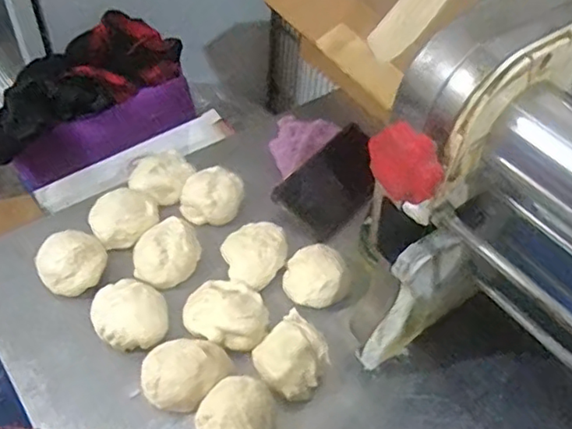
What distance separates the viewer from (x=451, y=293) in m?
0.56

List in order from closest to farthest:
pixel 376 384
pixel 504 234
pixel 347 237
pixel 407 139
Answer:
pixel 407 139, pixel 504 234, pixel 376 384, pixel 347 237

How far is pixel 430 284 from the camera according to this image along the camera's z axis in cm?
49.7

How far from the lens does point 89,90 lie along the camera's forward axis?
0.99 metres

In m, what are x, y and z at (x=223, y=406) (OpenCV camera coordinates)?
(-0.053, 0.161, 0.509)

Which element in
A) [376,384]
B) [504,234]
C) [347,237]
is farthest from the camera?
[347,237]

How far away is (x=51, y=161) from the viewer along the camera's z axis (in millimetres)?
998

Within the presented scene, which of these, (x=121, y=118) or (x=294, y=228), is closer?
(x=294, y=228)

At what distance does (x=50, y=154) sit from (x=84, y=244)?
44.5 cm

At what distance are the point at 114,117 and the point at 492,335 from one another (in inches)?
27.32

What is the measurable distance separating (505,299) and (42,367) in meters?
0.43

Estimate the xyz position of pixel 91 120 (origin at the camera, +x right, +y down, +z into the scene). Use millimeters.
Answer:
(-317, -153, 988)

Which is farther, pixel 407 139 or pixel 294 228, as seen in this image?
pixel 294 228

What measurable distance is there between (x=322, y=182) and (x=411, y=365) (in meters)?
0.25

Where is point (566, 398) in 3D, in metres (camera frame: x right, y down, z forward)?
(0.265, 0.174, 0.574)

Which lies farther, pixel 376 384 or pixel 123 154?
pixel 123 154

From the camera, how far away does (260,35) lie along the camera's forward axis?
144.6 cm

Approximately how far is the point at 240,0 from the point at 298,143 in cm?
94.3

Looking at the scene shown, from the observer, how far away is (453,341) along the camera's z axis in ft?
1.98

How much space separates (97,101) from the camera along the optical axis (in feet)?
3.23

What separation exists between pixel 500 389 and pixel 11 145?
0.79 m

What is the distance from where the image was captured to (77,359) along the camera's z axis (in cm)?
58.8

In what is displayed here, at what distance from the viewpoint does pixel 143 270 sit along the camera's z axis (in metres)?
0.63
